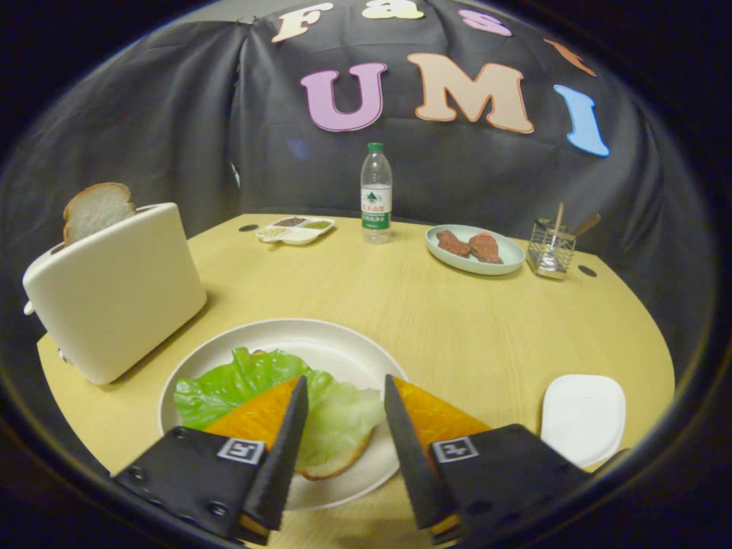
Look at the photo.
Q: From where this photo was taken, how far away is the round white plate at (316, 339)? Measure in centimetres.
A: Approx. 24.0 centimetres
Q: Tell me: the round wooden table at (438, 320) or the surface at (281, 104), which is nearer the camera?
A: The round wooden table at (438, 320)
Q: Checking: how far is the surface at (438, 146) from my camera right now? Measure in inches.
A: Approx. 25.0 inches
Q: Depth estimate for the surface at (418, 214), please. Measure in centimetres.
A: Approx. 77.3 centimetres
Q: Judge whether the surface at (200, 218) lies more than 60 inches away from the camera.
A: No
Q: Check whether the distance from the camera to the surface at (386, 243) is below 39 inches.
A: Yes
